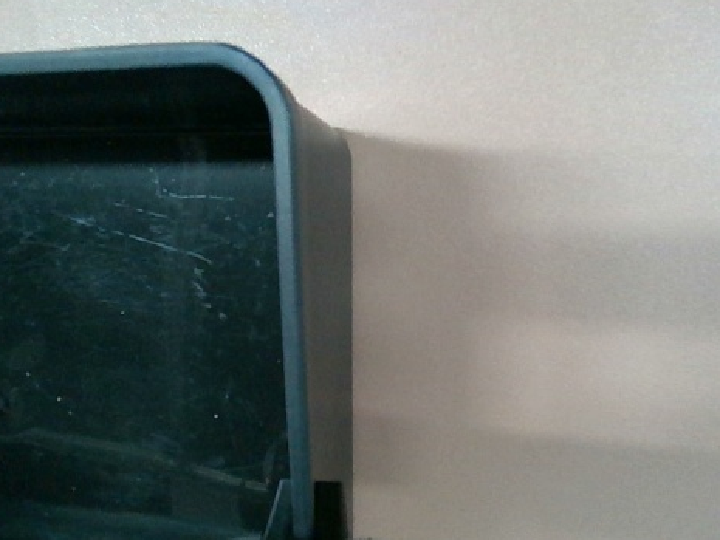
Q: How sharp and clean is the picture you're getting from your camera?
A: It's somewhat soft and grainy, though the main shapes are still clear.
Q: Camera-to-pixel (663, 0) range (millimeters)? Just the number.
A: 175
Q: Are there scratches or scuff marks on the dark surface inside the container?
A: Yes, several pale ones.
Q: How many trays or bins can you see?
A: There is one, a dark one that's only partly in view.
